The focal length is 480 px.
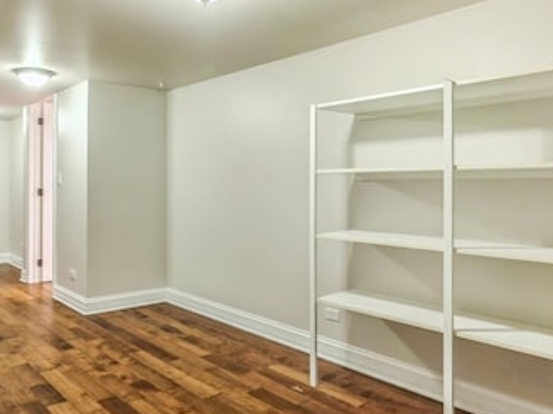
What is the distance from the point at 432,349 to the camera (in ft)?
9.84

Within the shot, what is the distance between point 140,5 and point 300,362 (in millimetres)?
2549

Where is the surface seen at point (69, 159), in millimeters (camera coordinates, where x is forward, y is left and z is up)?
(4649, 2122, 491)

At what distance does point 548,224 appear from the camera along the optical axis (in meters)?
2.56

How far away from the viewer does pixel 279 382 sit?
123 inches

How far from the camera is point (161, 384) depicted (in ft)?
9.79

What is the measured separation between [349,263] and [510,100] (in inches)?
54.9

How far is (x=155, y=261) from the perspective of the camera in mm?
4852

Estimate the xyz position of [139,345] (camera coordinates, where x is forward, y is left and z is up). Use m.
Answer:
(3.63, 1.06, -1.06)

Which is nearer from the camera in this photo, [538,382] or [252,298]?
[538,382]

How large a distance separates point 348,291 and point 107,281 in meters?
2.42

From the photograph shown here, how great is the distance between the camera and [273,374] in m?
3.24

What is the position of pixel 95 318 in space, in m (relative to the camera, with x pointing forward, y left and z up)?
(4.26, 1.66, -1.02)

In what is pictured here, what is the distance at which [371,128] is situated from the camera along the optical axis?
322 cm

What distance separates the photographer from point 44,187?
5.77 metres

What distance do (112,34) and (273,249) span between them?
2.02 meters

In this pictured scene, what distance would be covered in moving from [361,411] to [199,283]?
2148mm

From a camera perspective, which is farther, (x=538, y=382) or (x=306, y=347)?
(x=306, y=347)

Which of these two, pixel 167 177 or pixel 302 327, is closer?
pixel 302 327

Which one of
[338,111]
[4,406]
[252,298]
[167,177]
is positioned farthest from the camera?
[167,177]

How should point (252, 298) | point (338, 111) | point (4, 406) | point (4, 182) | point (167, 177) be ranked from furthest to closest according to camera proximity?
1. point (4, 182)
2. point (167, 177)
3. point (252, 298)
4. point (338, 111)
5. point (4, 406)

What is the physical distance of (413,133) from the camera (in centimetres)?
303

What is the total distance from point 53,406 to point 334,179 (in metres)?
2.25
